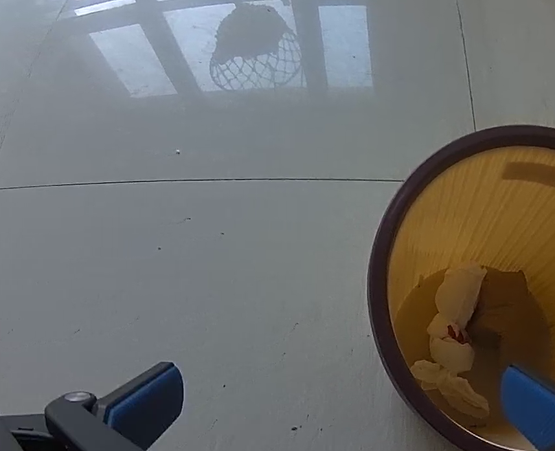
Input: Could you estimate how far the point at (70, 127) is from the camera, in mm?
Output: Looks like 763mm.
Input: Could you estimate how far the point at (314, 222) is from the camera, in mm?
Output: Looks like 616mm.
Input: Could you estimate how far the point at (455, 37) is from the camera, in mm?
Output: Looks like 700mm.
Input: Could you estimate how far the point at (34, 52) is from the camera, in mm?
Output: Looks like 871mm.
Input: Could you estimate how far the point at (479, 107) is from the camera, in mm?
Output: Looks like 641mm.
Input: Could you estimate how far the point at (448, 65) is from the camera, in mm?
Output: Looks like 680mm.
